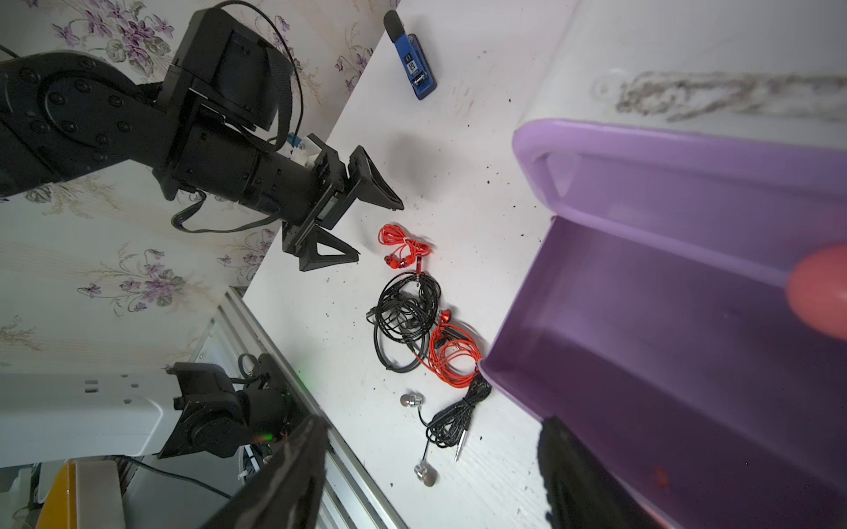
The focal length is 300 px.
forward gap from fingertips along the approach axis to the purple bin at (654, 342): 0.079 m
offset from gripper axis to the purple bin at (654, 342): 0.136 m right, 0.032 m down
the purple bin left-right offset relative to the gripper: 0.136 m right
